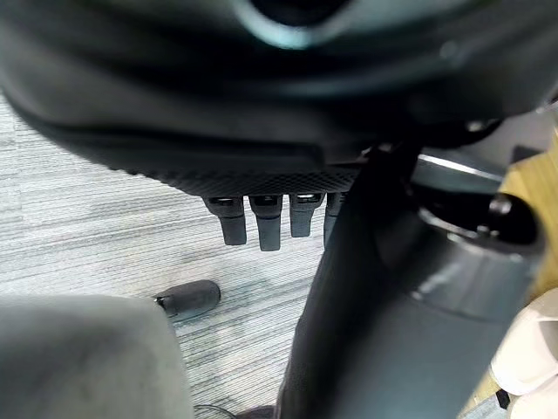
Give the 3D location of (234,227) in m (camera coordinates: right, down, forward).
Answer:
(-0.032, 0.004, 0.147)

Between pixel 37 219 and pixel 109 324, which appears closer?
pixel 109 324

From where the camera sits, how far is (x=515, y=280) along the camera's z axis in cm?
4.9

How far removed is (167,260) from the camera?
539 millimetres

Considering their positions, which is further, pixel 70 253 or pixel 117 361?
pixel 70 253

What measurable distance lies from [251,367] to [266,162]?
0.603 meters

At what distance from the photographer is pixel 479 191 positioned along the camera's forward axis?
5.6cm

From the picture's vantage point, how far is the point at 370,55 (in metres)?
0.047

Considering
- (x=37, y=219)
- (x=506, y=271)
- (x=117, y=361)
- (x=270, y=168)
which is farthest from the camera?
(x=37, y=219)

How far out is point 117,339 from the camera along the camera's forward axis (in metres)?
0.110

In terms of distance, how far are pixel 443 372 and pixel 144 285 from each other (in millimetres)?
575

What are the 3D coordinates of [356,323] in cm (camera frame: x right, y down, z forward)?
(1.6, 2.5, 6.4)

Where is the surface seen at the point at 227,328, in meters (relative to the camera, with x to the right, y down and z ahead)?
(-0.137, 0.230, 0.560)

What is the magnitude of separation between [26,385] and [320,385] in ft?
0.268

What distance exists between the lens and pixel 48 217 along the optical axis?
1.605 ft

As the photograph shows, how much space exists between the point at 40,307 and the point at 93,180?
0.524 metres

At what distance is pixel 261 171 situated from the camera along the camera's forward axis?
7.5cm

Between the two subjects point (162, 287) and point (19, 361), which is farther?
point (162, 287)

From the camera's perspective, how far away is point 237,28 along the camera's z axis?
43 mm

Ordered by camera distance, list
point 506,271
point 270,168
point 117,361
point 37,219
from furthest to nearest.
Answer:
point 37,219 → point 117,361 → point 270,168 → point 506,271

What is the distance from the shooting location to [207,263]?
0.561 m

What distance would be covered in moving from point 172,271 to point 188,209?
0.131 meters

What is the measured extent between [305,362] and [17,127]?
69.7 centimetres
